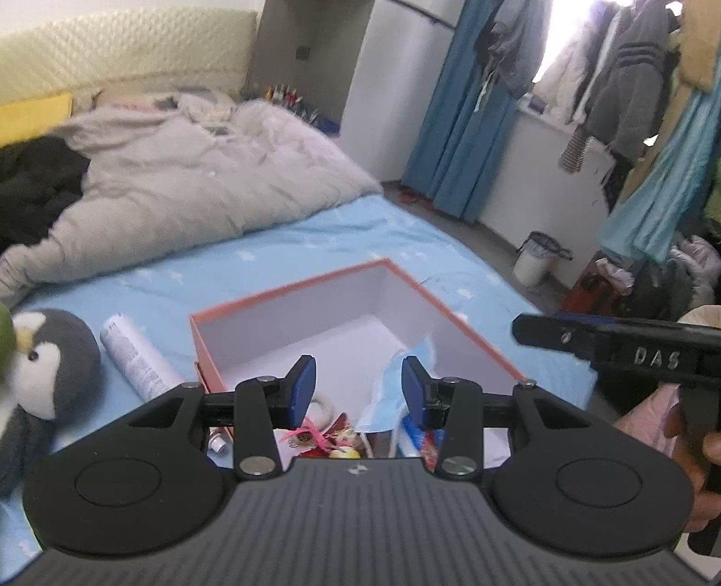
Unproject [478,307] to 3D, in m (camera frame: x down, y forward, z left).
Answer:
(0.031, 0.689, -0.248)

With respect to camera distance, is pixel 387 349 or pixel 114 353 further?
pixel 387 349

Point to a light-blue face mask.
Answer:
(397,391)

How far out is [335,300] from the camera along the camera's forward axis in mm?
505

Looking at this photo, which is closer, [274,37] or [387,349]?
[387,349]

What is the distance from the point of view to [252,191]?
67.0cm

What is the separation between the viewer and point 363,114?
1803 mm

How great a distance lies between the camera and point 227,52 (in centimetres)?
139.2

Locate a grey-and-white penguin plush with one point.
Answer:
(50, 363)

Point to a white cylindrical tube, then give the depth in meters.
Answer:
(136,359), 0.351 meters

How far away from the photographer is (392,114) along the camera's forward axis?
6.369 ft

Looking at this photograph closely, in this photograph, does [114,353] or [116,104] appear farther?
[116,104]

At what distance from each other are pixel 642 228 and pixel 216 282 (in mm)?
1255

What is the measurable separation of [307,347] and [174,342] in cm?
19.9

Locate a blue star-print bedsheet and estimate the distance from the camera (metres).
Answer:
(278, 253), 0.653 metres

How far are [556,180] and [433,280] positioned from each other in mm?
1695

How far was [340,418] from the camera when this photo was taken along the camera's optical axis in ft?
1.34

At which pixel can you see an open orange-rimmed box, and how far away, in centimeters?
(287, 345), 49.4 centimeters

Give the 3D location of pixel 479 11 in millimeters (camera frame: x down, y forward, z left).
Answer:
(-1767, 1514, -755)

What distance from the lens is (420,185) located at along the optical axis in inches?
94.98

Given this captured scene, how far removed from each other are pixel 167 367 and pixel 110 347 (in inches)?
3.73

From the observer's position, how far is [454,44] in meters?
1.75
